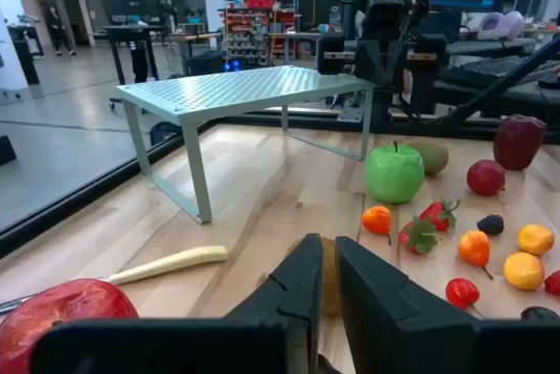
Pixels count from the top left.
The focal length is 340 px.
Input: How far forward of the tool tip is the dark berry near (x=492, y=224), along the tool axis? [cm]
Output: approximately 17.5 cm
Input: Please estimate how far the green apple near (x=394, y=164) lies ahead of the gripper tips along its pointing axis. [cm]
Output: approximately 23.5 cm
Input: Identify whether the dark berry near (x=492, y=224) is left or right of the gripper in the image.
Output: right
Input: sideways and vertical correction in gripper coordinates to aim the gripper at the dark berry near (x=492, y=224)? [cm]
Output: right 16.4 cm / down 7.6 cm
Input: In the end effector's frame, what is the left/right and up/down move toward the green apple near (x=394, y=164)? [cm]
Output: right 8.8 cm / down 3.7 cm
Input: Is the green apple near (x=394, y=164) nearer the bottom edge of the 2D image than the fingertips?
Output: no
